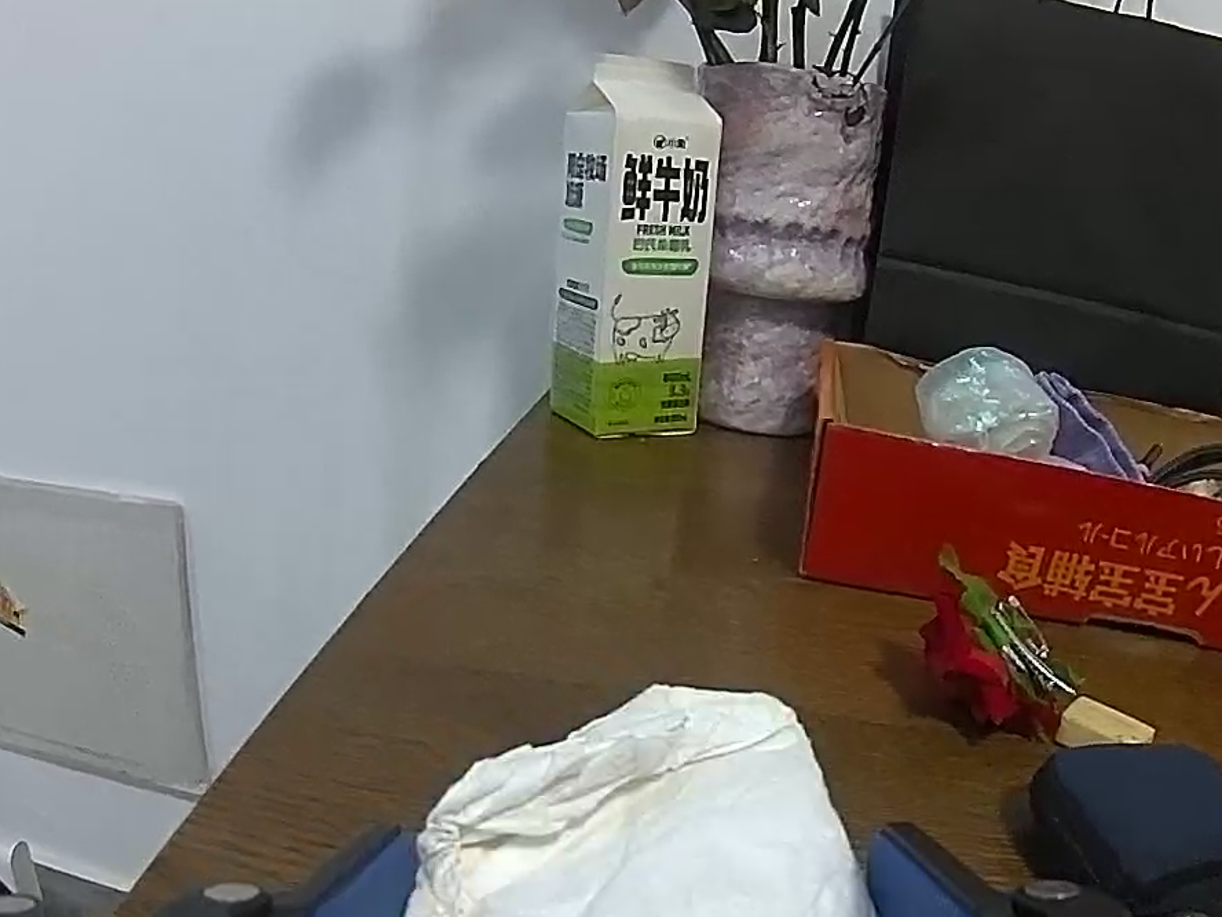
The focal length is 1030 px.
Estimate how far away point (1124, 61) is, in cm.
53.8
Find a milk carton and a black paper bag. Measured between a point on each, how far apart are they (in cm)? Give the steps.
Milk carton: pixel (639, 128), depth ~ 54.4 cm
Black paper bag: pixel (1075, 160), depth ~ 56.9 cm
Gap in the image plane ~ 27.6 cm
Depth gap = 56.9 - 54.4 = 2.5 cm
Distance = sqrt(gap in the image plane**2 + depth gap**2) = sqrt(27.6**2 + 2.5**2) = 27.7 cm
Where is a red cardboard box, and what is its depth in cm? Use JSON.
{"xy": [1082, 545], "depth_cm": 41.0}
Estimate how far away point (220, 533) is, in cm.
87.3
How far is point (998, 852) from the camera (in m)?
0.28
